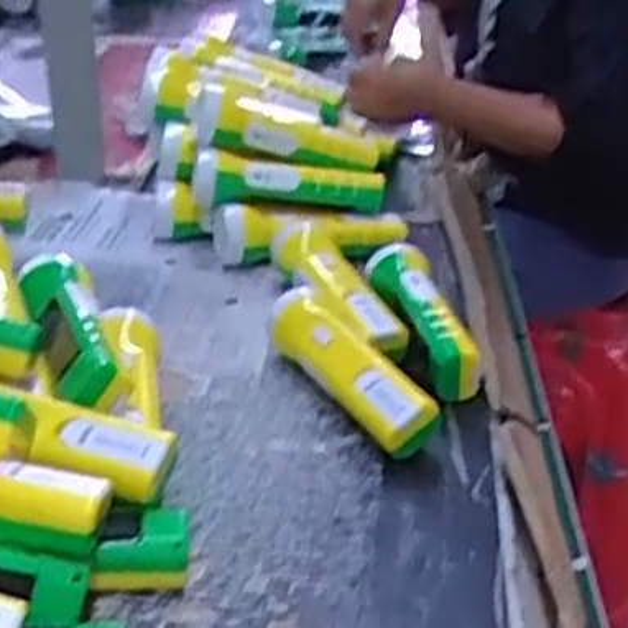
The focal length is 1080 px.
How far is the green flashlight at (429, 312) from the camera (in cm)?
81.9
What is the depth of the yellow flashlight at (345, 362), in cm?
75.0
